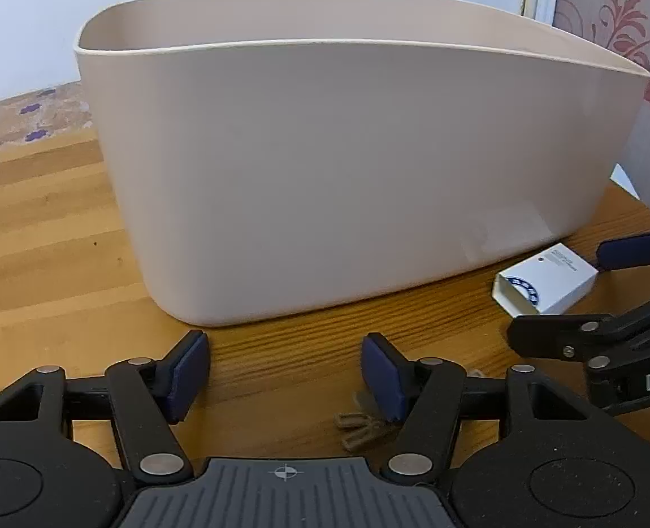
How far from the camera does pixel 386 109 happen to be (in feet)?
0.38

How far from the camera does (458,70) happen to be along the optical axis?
0.370ft

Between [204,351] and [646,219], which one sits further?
[646,219]

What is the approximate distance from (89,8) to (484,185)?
0.52 metres

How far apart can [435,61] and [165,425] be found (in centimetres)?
11.4

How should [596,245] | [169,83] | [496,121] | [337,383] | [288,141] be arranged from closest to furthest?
[169,83], [288,141], [496,121], [337,383], [596,245]

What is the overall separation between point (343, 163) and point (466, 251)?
91 millimetres

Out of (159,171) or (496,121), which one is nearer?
(159,171)

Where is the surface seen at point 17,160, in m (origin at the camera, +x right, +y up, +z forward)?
(-0.262, 0.087, 0.283)

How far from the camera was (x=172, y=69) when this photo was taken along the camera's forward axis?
0.09 metres

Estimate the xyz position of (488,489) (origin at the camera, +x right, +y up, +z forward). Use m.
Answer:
(0.026, -0.035, 0.055)

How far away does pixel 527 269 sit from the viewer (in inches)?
7.74

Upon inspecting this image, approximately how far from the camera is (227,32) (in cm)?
24.2

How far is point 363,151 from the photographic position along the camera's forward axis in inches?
4.90

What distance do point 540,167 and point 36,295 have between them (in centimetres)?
24.8

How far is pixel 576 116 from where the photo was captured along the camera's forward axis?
14.9 centimetres

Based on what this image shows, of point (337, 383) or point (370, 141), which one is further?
point (337, 383)

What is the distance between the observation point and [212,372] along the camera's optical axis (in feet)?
0.52

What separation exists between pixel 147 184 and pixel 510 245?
0.17 meters

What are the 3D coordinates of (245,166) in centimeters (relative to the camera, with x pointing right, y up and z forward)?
(-2.2, 2.7, 11.5)

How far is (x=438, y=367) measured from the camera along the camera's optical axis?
102mm

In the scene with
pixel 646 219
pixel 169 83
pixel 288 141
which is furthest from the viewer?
pixel 646 219

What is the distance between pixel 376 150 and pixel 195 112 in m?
0.06
